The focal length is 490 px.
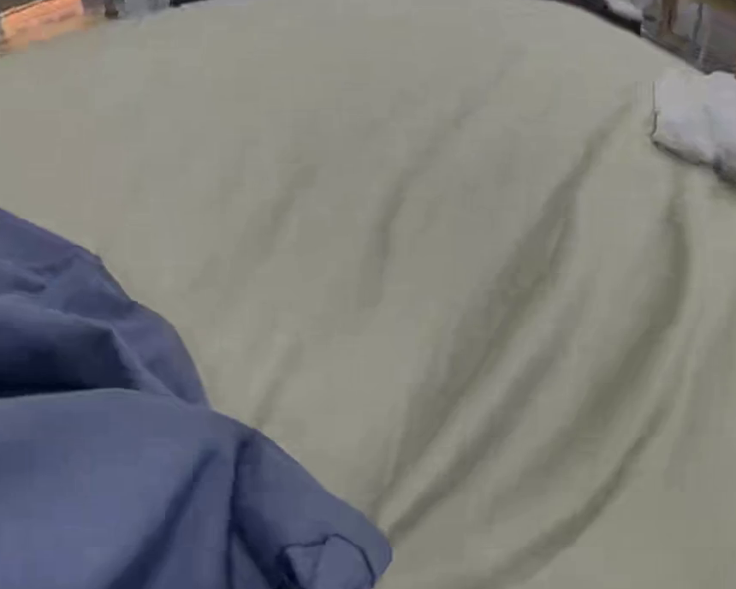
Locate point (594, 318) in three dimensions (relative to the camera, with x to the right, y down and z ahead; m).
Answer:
(0.093, 0.007, 0.188)

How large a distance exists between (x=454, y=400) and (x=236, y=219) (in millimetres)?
133

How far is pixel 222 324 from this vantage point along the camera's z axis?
18.0 cm

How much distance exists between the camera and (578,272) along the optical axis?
0.21 metres

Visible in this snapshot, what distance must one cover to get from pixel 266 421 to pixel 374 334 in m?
0.05

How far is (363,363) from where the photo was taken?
0.554 feet

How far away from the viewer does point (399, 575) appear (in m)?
0.12

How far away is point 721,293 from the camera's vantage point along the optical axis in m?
0.21

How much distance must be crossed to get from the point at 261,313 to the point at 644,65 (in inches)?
23.30

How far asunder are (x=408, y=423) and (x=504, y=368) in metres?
0.04

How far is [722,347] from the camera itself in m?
0.18

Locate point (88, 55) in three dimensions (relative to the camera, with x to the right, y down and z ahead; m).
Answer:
(-0.314, -0.301, 0.477)

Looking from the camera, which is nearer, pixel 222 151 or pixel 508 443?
pixel 508 443

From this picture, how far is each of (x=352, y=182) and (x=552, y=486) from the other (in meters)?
0.17

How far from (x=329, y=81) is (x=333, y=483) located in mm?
308

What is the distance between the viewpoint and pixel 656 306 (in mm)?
196

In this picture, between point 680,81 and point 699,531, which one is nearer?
point 699,531

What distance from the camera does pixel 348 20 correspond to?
0.51 metres

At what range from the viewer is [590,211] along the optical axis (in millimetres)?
244

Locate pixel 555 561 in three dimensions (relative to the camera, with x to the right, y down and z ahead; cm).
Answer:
(5.7, 7.4, 12.0)

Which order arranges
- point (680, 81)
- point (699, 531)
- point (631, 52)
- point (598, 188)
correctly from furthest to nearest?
1. point (631, 52)
2. point (680, 81)
3. point (598, 188)
4. point (699, 531)

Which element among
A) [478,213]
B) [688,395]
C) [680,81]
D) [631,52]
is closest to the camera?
[688,395]

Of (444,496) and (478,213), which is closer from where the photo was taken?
(444,496)
